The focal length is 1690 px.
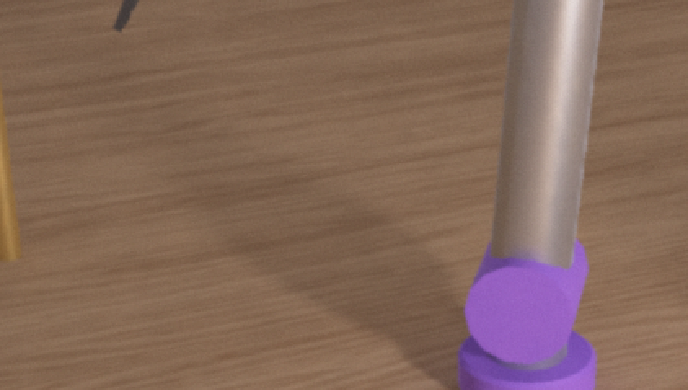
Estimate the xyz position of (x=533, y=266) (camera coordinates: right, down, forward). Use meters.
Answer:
(0.164, 0.062, 1.459)

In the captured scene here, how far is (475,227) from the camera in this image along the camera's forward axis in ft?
6.165

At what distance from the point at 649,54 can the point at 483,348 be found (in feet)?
3.287

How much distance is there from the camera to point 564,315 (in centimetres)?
146.5

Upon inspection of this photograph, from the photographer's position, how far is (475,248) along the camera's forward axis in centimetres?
182.9

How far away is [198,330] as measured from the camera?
5.508 feet

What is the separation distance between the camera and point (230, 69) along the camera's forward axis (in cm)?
239.0

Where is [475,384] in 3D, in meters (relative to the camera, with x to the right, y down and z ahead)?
(0.118, 0.170, 1.518)

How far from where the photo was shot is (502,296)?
147.2 cm

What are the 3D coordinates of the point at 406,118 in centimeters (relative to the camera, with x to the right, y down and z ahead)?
(8.1, -9.9, 219.3)

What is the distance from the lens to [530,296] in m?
1.466

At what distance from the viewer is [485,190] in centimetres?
197.3

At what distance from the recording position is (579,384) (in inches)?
59.39
